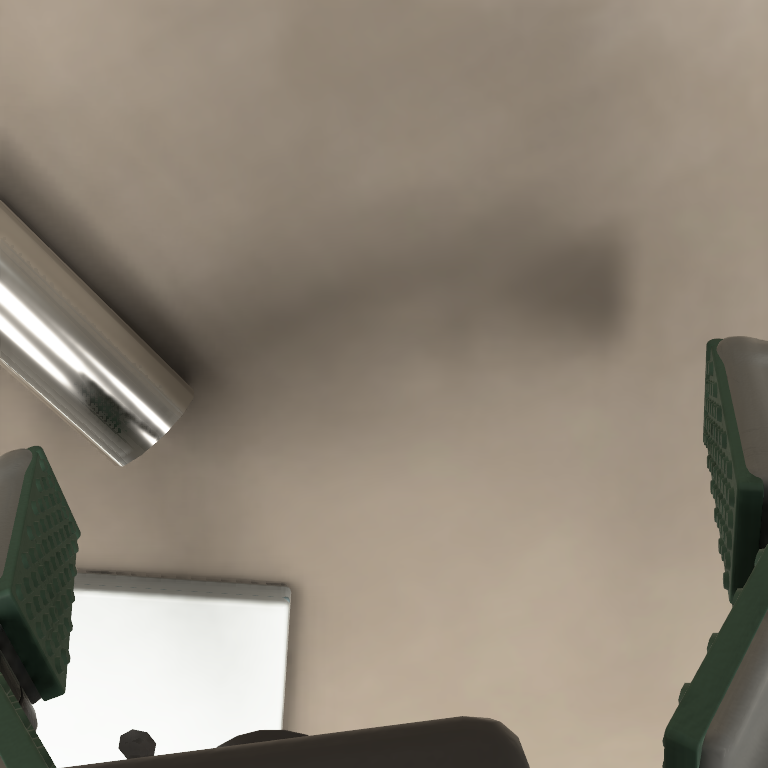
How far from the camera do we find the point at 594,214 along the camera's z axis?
185 mm

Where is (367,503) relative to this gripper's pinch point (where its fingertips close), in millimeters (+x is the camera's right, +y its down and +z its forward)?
(-3, 24, 66)

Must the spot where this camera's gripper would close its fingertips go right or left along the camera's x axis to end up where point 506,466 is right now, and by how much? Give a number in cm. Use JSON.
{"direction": "right", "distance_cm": 3.9}

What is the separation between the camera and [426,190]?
0.595 ft

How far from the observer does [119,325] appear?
181 mm

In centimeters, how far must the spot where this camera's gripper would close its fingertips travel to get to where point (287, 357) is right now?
5.4

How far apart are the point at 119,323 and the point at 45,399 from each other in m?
0.025

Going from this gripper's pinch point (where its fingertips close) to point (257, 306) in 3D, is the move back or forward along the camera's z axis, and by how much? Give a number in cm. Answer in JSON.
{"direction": "forward", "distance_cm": 3.6}

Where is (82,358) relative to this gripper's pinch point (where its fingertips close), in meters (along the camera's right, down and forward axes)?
(-0.069, -0.018, 0.014)

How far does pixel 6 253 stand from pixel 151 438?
0.053 meters

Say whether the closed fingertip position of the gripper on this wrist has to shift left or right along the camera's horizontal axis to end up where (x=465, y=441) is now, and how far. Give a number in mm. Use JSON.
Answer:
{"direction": "right", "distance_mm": 26}

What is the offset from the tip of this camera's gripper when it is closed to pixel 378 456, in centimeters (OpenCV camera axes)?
(0.0, 0.9, 5.9)

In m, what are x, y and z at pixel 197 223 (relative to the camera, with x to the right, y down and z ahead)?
(-0.047, -0.040, 0.184)

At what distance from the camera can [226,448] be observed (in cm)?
21.4

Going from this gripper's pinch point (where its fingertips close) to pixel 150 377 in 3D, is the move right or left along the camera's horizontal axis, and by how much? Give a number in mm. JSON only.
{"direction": "left", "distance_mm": 56}

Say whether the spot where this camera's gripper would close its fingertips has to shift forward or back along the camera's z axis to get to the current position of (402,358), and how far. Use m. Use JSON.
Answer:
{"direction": "forward", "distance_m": 0.044}

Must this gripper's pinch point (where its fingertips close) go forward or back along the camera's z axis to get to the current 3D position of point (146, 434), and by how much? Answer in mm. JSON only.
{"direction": "forward", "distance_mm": 23}

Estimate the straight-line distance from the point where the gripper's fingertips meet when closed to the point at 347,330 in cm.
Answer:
4.9

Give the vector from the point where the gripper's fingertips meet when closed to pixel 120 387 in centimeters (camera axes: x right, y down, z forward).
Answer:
(-6.1, -1.1, 1.9)

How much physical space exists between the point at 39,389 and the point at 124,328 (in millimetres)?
25
